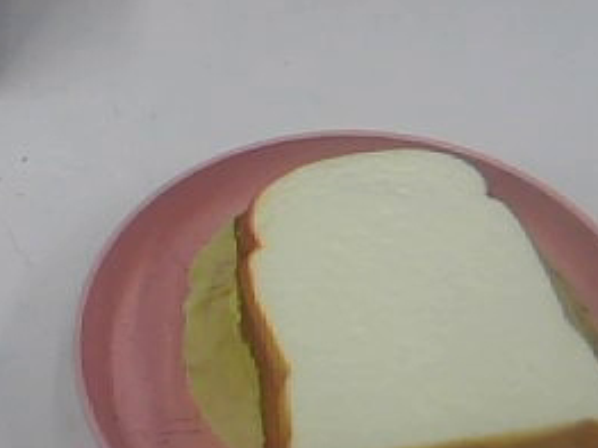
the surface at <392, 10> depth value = 59.4 centimetres.
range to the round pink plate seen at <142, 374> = 42.5 centimetres.
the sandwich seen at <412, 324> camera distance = 38.7 centimetres.
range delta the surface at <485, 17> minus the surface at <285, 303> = 20.2 centimetres.
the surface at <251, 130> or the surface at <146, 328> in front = The surface at <146, 328>.
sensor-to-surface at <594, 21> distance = 59.0 centimetres.
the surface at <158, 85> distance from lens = 54.8 centimetres.
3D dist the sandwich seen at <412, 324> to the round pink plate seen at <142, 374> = 10.7 centimetres.
